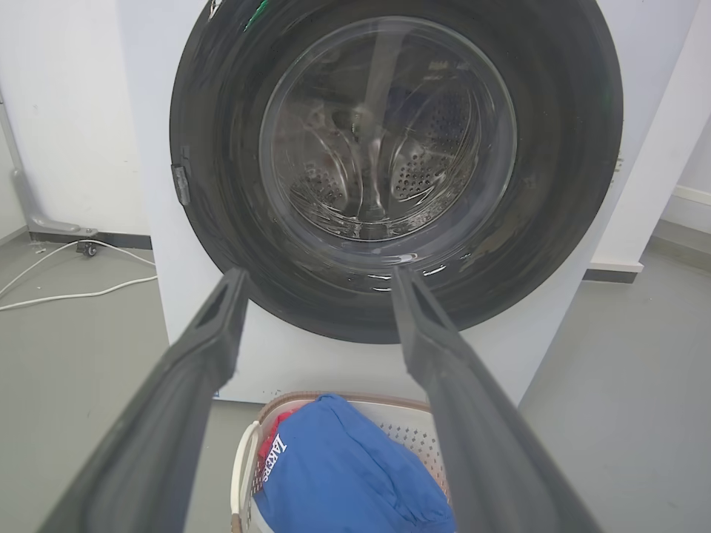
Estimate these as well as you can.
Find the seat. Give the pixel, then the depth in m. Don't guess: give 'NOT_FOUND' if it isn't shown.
NOT_FOUND

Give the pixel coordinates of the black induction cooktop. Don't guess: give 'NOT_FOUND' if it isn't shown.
NOT_FOUND

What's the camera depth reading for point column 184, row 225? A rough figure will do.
0.47 metres

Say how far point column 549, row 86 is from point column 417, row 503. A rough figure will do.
0.51 metres

